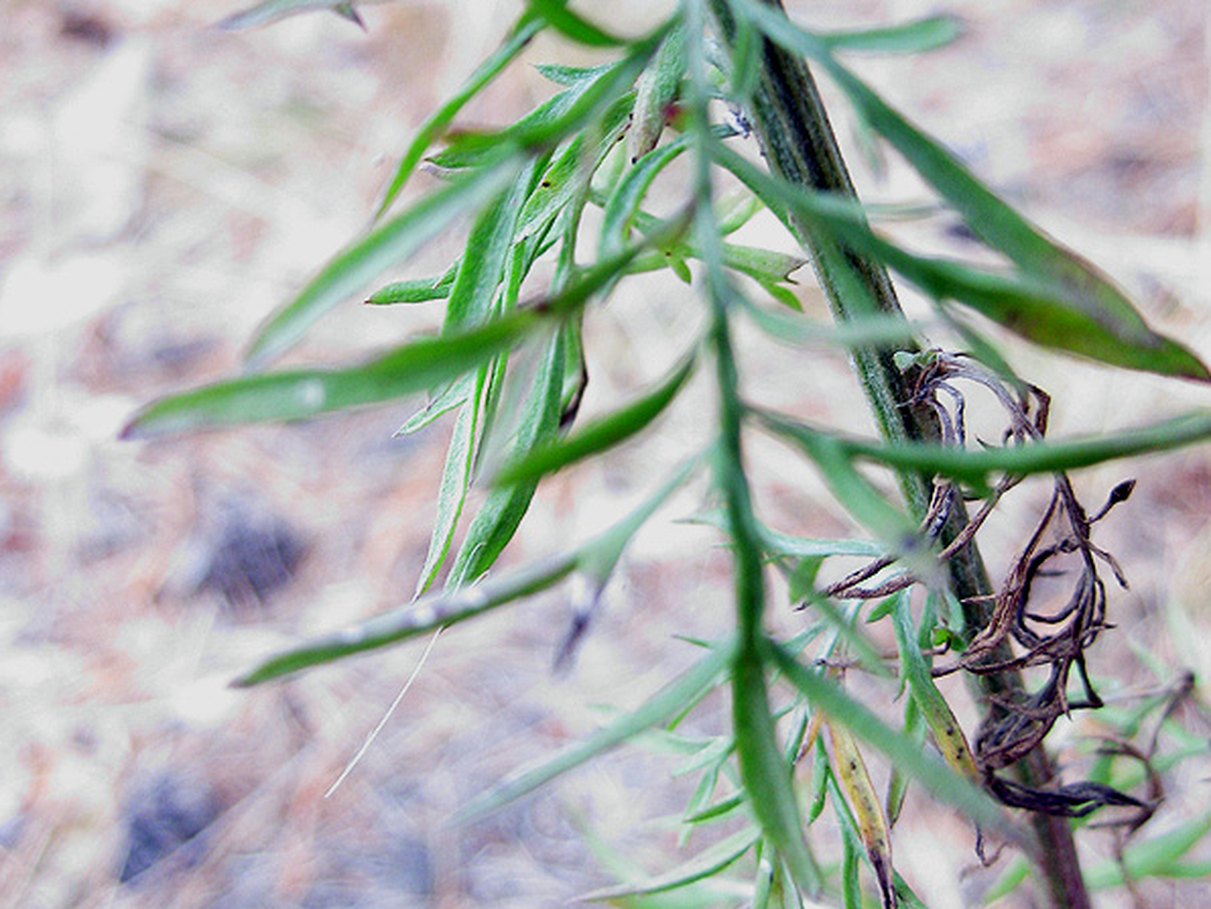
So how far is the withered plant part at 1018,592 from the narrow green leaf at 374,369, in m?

0.074 metres.

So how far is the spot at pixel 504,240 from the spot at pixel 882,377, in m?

0.037 metres.

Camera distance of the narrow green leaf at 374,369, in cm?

12.5 centimetres.

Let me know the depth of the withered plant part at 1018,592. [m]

0.173 metres.

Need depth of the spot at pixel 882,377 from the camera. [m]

0.169 metres.

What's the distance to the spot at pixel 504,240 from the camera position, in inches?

6.2 inches.

